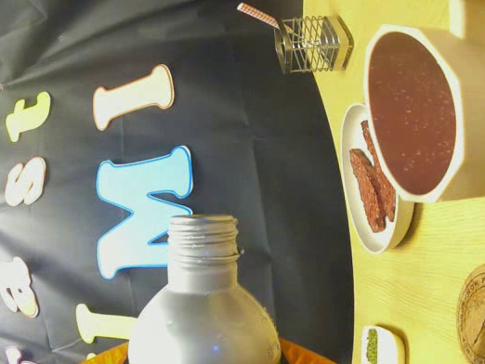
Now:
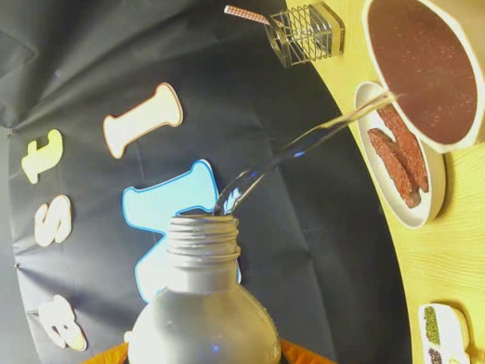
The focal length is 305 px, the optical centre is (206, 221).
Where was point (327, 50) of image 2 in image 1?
[330, 64]
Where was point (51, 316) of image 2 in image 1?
[7, 277]
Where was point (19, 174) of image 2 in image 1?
[2, 130]
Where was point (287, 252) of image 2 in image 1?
[246, 250]
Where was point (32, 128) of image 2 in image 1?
[23, 87]
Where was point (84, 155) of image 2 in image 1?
[68, 121]
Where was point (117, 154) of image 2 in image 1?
[101, 126]
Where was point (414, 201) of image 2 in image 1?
[379, 227]
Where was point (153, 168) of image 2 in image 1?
[134, 146]
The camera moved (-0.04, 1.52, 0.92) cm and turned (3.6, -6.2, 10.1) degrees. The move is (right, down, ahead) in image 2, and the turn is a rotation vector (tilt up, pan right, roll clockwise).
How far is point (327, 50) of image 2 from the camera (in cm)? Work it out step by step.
In image 1: (330, 64)
Lens distortion: too large to triangulate
Depth by eye ≈ 40.7 cm
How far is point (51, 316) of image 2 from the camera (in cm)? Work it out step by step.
In image 1: (7, 277)
Lens distortion: too large to triangulate
Depth by eye ≈ 98.7 cm
